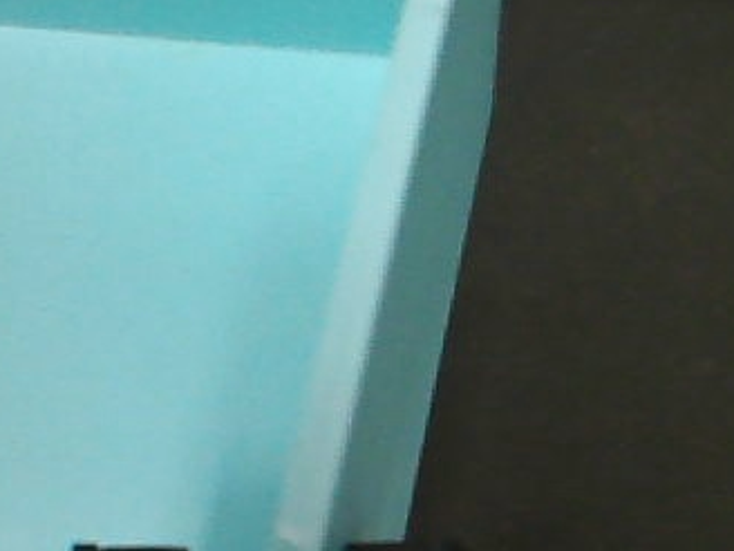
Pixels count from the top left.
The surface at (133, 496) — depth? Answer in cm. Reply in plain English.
Relative to the camera, the surface at (133, 496) sits at a depth of 21.6 cm.
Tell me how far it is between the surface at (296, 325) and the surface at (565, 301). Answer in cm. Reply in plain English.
From the surface at (296, 325) to the surface at (565, 301) it is 40.5 cm.
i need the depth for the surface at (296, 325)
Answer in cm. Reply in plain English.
In camera coordinates, the surface at (296, 325) has a depth of 22.3 cm.
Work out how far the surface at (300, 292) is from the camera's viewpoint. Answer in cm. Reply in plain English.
From the viewpoint of this photo, the surface at (300, 292) is 22.4 cm away.
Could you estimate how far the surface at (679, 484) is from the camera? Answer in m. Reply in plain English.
Relative to the camera, the surface at (679, 484) sits at a depth of 0.550 m.
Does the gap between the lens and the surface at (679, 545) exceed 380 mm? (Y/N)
Y
